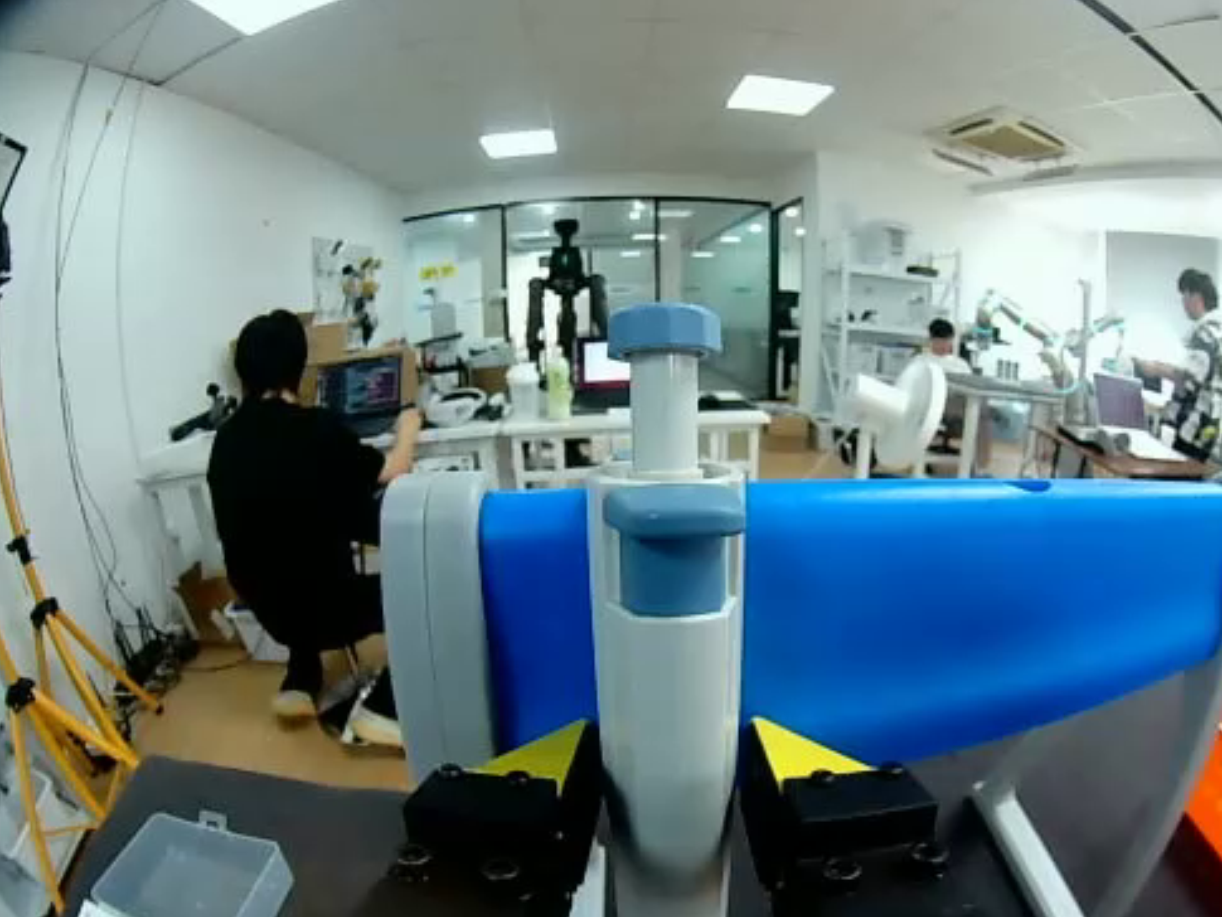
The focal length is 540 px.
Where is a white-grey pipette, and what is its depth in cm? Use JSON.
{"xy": [668, 653], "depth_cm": 7.6}
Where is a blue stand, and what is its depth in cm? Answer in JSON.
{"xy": [941, 613], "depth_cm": 10.9}
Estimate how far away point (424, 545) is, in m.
0.095
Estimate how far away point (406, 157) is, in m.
3.358
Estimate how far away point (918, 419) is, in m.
1.322
